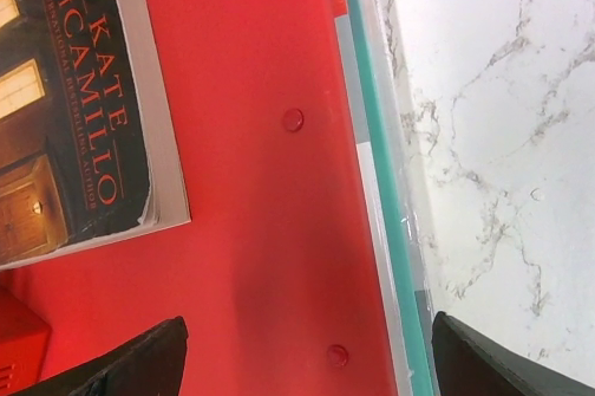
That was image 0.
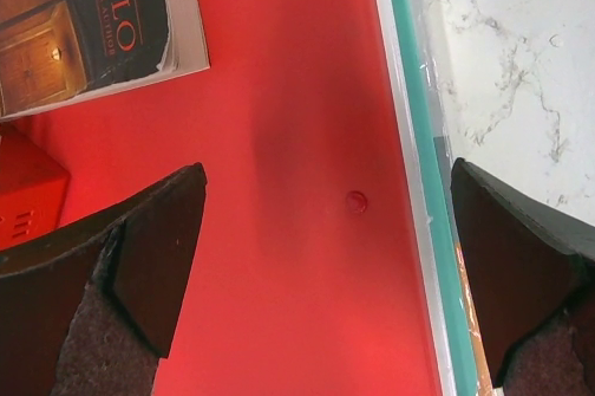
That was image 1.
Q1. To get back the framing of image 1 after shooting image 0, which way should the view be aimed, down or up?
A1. Down.

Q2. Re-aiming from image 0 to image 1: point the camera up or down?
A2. Down.

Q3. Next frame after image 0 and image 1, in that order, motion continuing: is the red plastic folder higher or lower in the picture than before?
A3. Higher.

